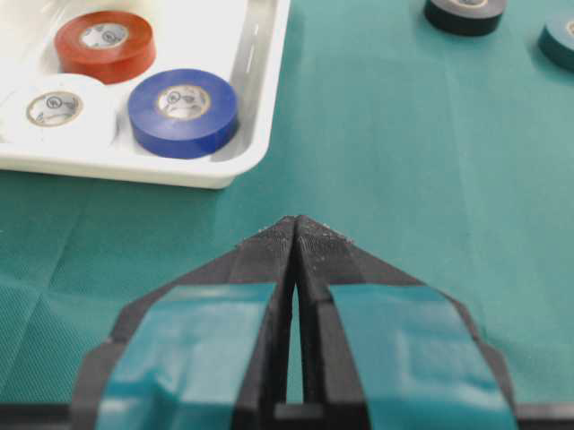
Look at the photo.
> I want to know how far the teal roll at 560,35 is from the camera.
A. 14.8 in
B. 7.0 in
C. 31.3 in
D. 65.9 in
A. 14.8 in
> I want to know how far pixel 333,89 is from the camera.
A. 6.8 in
B. 13.7 in
C. 3.4 in
B. 13.7 in
> I want to know how far pixel 429,126 is from the camera.
A. 13.0 in
B. 6.3 in
A. 13.0 in
> I want to know how far pixel 295,195 is from the camera.
A. 6.9 in
B. 11.3 in
B. 11.3 in
> I want to know how far pixel 367,227 is from the camera.
A. 40.6 in
B. 21.0 in
C. 78.4 in
D. 10.9 in
D. 10.9 in
> I want to know how far pixel 446,246 is from the camera.
A. 19.4 in
B. 5.8 in
C. 10.6 in
C. 10.6 in
> Could you figure out which of pixel 538,374 and pixel 377,152 is farther away?
A. pixel 377,152
B. pixel 538,374
A. pixel 377,152
